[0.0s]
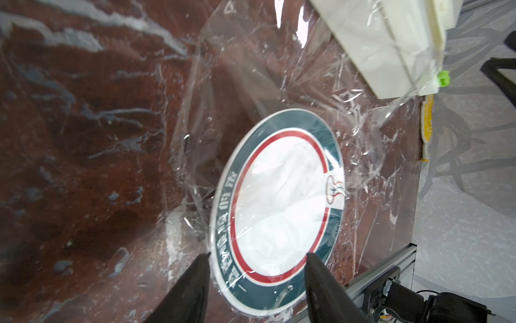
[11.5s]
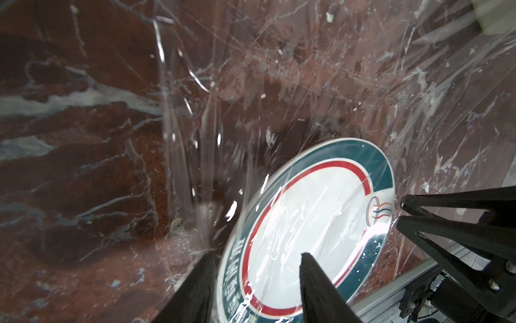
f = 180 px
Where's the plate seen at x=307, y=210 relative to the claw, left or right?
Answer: Confirmed: right.
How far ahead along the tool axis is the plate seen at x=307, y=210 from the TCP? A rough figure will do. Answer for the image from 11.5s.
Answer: Something like 2 inches.
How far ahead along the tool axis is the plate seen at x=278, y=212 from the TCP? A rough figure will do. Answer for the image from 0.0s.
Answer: 3 inches ahead.
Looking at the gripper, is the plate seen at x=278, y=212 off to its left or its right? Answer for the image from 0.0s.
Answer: I'm going with right.
